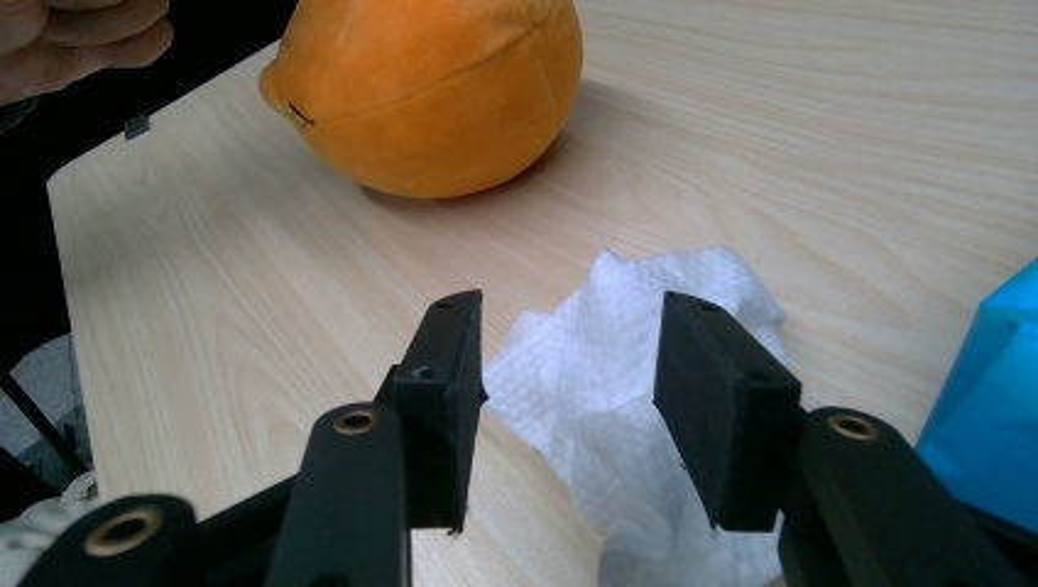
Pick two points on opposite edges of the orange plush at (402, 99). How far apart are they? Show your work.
True size: about 13.9 cm
Opposite edges: (265, 99), (574, 99)
Apparent size = 574 - 265 = 309 px
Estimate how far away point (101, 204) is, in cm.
39.3
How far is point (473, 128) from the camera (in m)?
0.209
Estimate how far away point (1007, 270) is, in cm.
16.1
